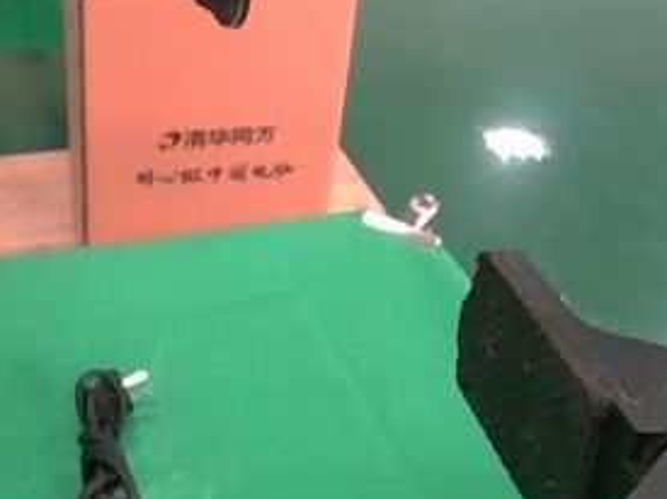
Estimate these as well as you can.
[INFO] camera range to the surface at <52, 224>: 2097 mm
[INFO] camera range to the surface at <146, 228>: 1670 mm
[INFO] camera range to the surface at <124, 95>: 1527 mm
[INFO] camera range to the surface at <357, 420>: 821 mm
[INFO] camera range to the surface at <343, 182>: 1980 mm
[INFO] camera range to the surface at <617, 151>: 2528 mm
